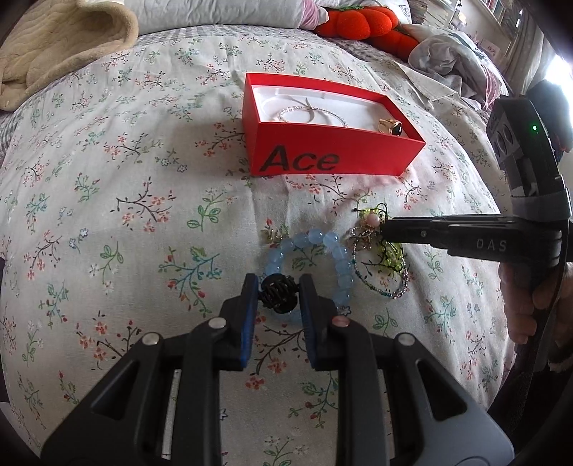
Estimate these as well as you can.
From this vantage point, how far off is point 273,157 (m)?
approx. 0.173 metres
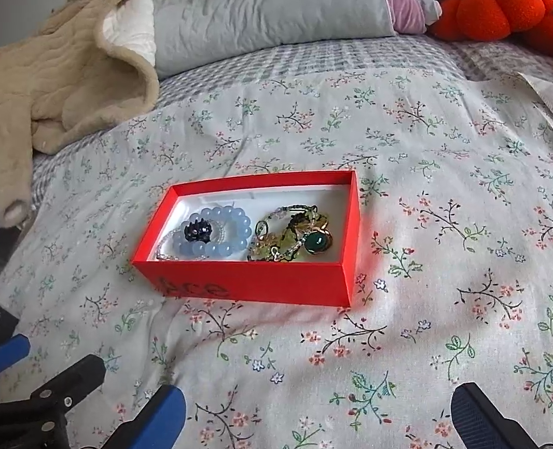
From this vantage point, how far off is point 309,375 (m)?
approx. 0.200 metres
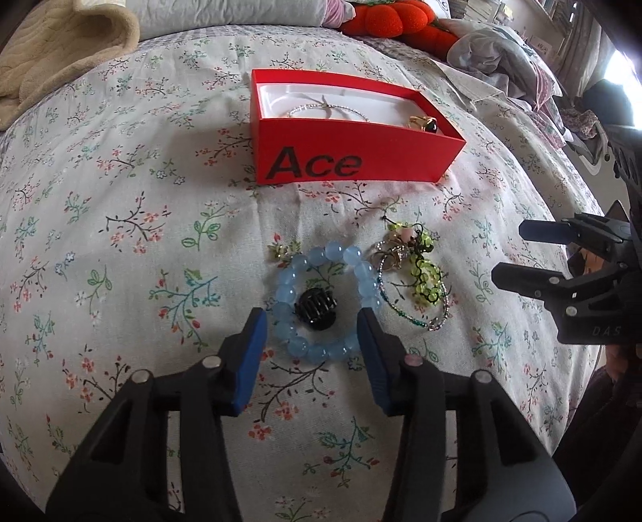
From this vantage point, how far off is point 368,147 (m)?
approx. 0.164 metres
